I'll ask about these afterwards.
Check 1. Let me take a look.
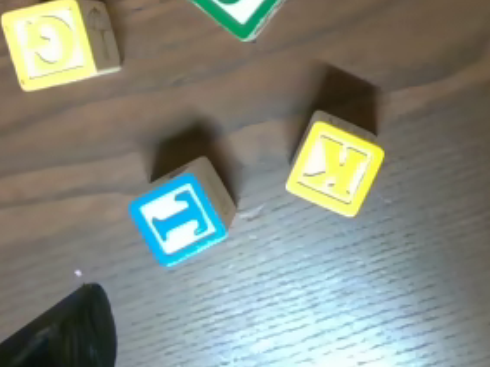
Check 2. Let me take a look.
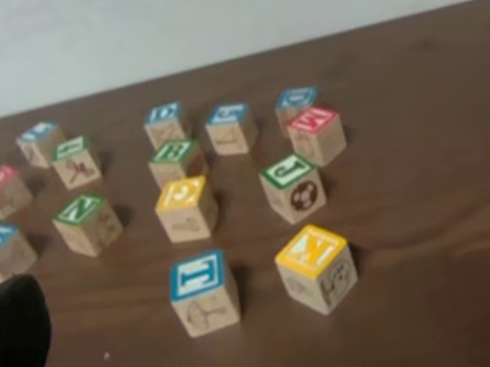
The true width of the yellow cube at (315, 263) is 4.3 cm.
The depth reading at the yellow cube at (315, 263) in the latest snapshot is 29.4 cm.
